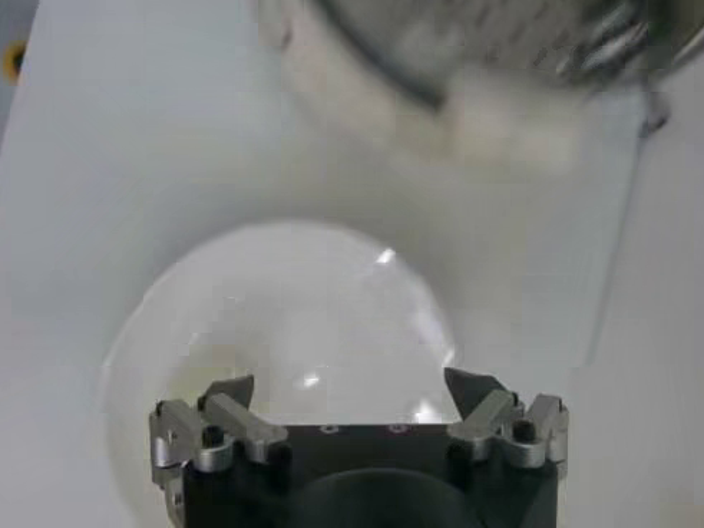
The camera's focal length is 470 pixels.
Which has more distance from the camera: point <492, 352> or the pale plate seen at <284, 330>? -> It would be point <492, 352>.
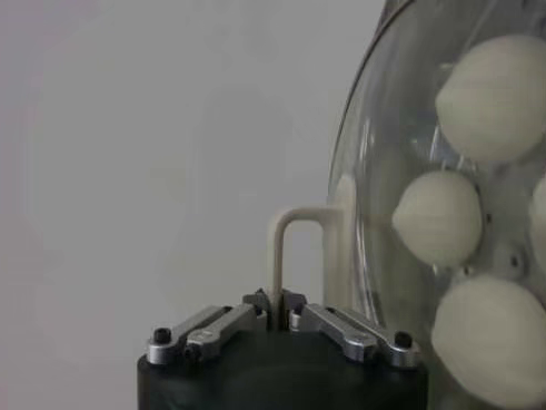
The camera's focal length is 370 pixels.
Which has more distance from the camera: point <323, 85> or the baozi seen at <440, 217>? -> It would be point <323, 85>.
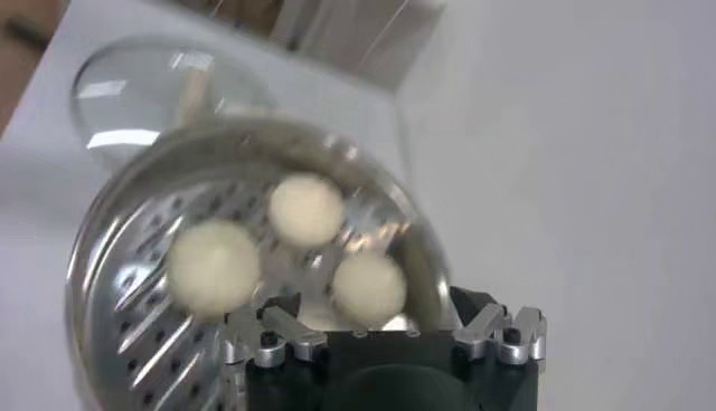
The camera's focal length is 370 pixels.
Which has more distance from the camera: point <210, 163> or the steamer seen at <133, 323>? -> It would be point <210, 163>.
